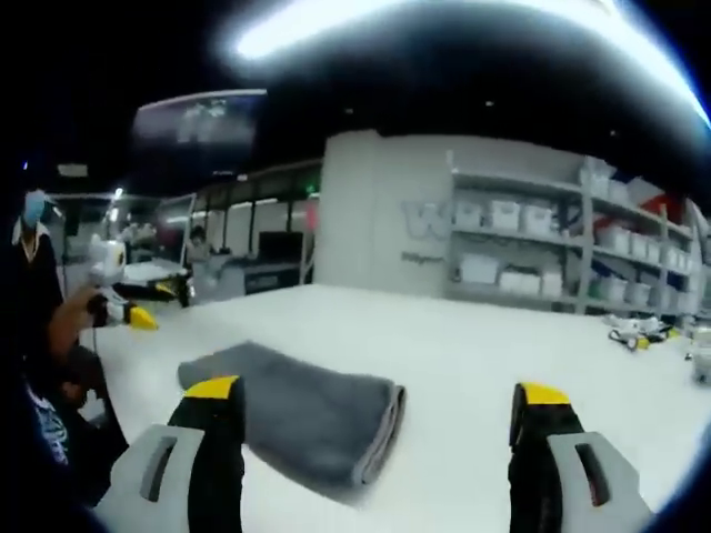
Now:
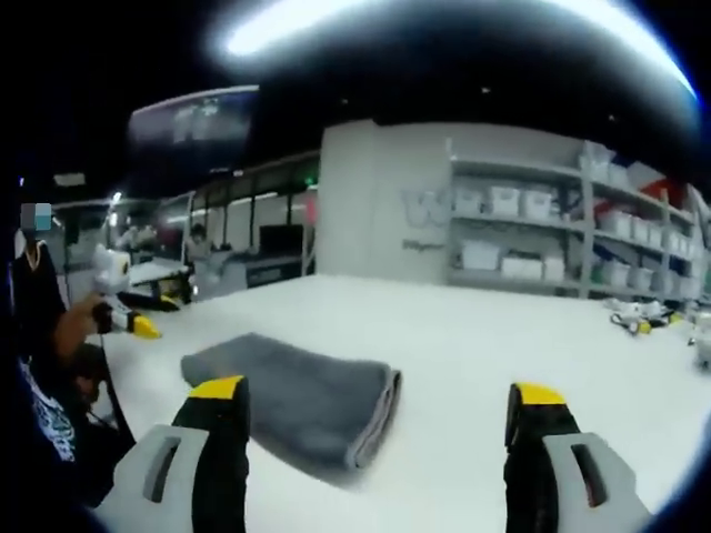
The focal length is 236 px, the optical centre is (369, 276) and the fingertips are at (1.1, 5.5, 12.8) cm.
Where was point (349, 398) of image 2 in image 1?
[352, 413]
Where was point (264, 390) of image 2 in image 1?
[264, 402]
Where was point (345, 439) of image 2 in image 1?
[351, 457]
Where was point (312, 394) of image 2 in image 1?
[314, 409]
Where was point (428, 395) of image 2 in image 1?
[431, 412]
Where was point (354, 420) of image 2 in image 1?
[359, 436]
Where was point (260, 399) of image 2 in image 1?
[259, 410]
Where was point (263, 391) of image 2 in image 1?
[263, 403]
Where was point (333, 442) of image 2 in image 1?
[339, 460]
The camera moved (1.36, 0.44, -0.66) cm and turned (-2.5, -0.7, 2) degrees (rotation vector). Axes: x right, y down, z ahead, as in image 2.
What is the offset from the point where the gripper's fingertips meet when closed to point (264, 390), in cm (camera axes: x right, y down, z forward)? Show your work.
In image 1: (264, 402)
Lens distortion: large, but it has little effect on this depth
Corrected for the turn = (264, 402) rotated by (2.5, 0.7, -2) degrees = (274, 392)
Parallax in x = 274 - 264 = 10 px
Pixels from centre = 274 - 369 = -95 px
Depth = (focal length * move right - pixels from centre * move ahead) / parallax = (236 * 1.36 - (-95) * (-0.66)) / 10 = (320.96 - 62.7) / 10 = 258.26 / 10 = 25.8 cm
Right of the camera: about -13.6 cm
Down from the camera: about 14.8 cm
Offset = (right, down, depth) - fingertips = (-13.6, 14.8, 25.8) - (1.1, 5.5, 12.8) = (-14.7, 9.3, 13.0) cm
Between the fingers? no
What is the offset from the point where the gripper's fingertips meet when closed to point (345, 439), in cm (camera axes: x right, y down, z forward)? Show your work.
In image 1: (351, 457)
Lens distortion: too large to triangulate
Depth: about 18.8 cm
Right of the camera: about -2.4 cm
Down from the camera: about 15.8 cm
Offset = (right, down, depth) - fingertips = (-2.4, 15.8, 18.8) - (1.1, 5.5, 12.8) = (-3.5, 10.3, 6.0) cm
Between the fingers? no
